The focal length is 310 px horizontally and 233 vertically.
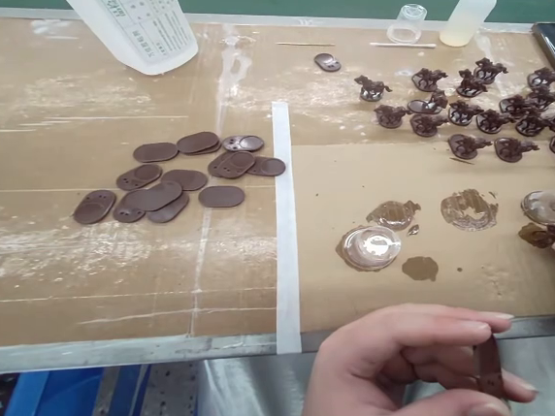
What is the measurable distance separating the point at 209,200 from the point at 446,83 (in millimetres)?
287

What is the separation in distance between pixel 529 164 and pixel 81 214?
37.2cm

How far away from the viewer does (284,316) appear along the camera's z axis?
0.223 meters

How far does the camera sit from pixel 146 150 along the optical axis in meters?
0.272

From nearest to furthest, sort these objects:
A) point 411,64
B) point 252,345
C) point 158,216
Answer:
point 252,345
point 158,216
point 411,64

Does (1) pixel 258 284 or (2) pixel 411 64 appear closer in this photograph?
(1) pixel 258 284

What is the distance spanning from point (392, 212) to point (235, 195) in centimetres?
12.5

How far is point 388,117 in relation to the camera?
0.252m

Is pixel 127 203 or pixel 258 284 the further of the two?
pixel 127 203

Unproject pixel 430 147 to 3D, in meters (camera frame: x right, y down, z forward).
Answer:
(0.138, -0.072, 0.253)

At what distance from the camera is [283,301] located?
0.739 ft

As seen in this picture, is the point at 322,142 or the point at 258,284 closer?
the point at 258,284

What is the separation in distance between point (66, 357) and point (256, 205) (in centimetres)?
16.2

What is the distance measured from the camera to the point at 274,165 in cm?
26.0

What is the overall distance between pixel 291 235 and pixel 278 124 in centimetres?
13.3

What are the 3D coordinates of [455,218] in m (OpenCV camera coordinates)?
(0.139, 0.011, 0.228)

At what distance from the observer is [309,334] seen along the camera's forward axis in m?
0.218

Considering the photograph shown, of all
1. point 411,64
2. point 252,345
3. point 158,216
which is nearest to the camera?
point 252,345

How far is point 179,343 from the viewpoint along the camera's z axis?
8.93 inches

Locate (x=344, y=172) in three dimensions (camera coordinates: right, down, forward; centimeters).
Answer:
(5.6, -4.0, 25.1)

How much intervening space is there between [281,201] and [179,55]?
216 mm

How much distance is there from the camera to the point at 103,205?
260 mm

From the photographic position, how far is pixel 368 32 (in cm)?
31.2
